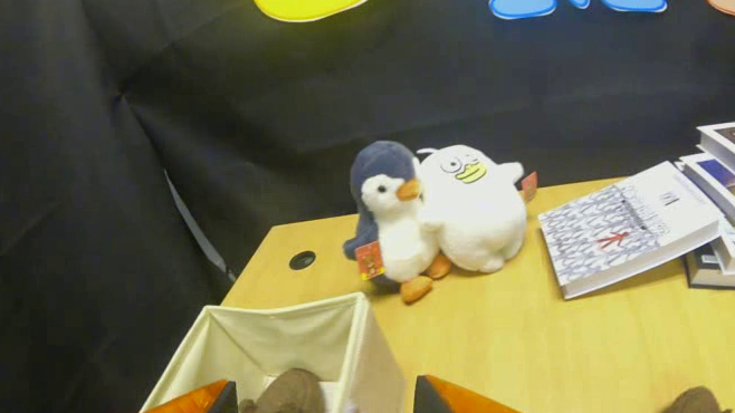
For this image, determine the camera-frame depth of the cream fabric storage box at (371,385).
26.6 centimeters

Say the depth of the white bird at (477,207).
46.7 centimeters

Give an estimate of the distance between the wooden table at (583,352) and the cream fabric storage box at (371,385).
25.9 centimeters

